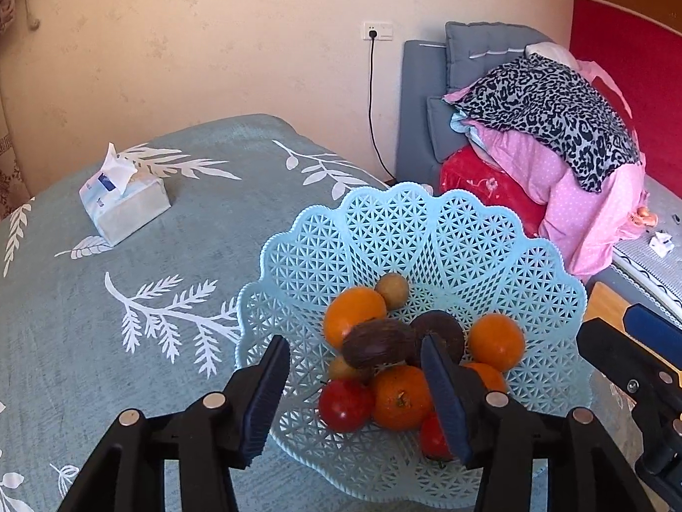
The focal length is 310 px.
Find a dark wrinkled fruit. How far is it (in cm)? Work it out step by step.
Location: (379, 341)
Endpoints: (342, 348), (415, 335)
Size in pixels = √((415 − 342)² + (348 − 335)²) = 74 px
True size ≈ 3.9 cm
Depth = focal length × true size / size in pixels = 310 × 3.9 / 74 = 16.3 cm
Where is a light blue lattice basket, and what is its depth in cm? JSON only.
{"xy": [467, 258], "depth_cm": 22.9}
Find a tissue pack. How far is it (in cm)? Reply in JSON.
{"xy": [120, 198], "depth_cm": 24.6}
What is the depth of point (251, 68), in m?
0.907
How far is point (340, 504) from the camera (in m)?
0.127
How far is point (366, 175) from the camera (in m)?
0.354
